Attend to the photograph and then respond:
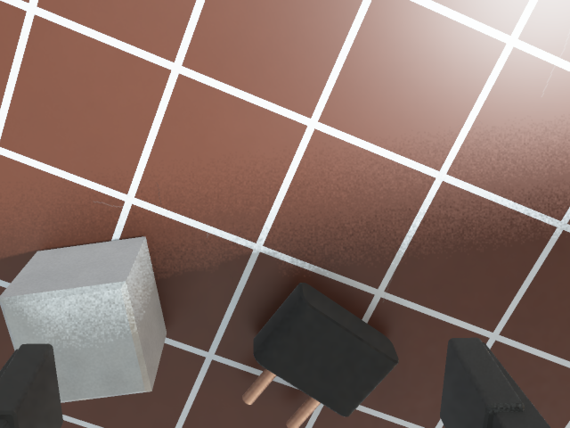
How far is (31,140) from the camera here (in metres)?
0.188

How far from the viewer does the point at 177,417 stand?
0.225 metres

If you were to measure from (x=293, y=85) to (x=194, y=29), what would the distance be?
0.033 m

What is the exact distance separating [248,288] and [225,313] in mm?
12

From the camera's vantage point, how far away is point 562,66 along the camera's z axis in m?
0.189

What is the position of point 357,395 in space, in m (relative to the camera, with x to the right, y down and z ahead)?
(0.024, 0.060, 0.205)

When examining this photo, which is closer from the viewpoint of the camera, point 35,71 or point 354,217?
point 35,71

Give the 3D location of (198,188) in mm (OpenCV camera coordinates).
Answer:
(-28, -8, 196)

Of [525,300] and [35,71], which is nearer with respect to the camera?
[35,71]

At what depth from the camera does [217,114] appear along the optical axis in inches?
7.41

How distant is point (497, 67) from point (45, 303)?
14.8 cm

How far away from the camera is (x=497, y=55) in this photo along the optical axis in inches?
7.35

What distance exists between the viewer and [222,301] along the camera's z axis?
210 mm

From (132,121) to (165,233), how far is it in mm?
38

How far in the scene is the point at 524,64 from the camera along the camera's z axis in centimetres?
18.8

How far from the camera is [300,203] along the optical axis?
19.9cm
